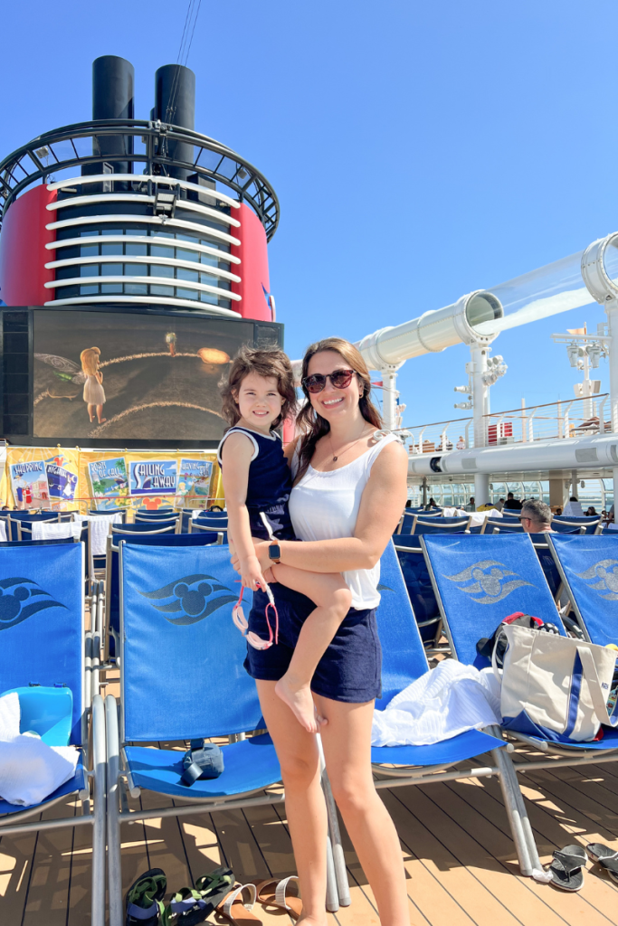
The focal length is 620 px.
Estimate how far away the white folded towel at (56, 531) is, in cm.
466.0
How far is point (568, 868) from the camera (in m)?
1.818
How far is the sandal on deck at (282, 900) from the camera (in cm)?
168.0
